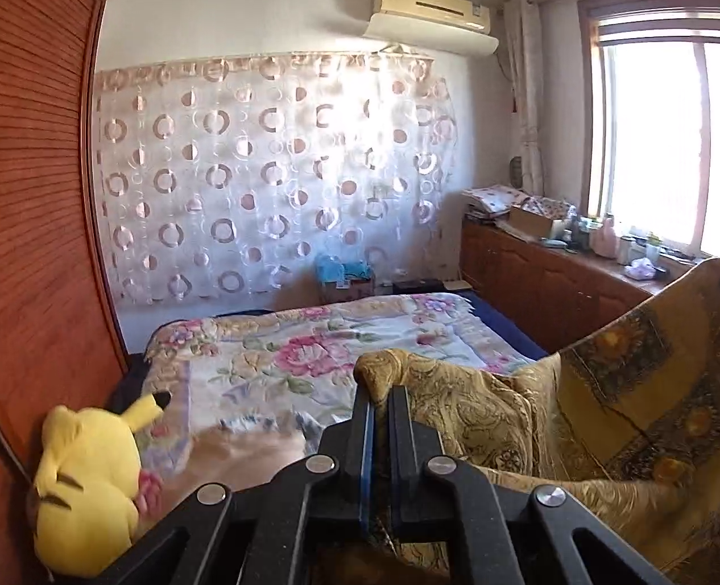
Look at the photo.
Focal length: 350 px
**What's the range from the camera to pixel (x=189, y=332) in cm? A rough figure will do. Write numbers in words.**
one hundred sixteen centimetres

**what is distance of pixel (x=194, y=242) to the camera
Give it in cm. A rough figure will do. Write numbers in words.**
one hundred seventy-one centimetres

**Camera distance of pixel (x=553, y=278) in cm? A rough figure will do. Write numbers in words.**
one hundred fifty centimetres

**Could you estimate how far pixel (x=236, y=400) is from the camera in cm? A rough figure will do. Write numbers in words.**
eighty-seven centimetres

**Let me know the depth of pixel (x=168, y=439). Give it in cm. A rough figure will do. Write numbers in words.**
sixty-four centimetres

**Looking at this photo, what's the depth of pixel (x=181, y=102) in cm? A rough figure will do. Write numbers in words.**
one hundred forty-three centimetres

